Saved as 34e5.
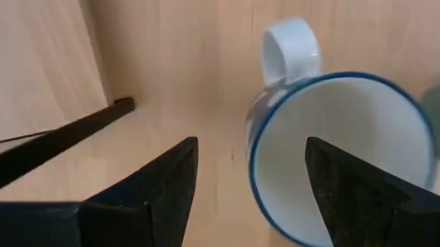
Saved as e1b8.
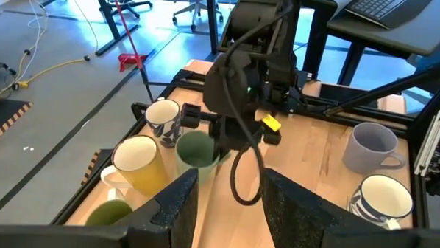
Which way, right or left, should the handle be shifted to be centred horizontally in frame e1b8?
Right
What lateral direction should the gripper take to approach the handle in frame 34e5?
Right
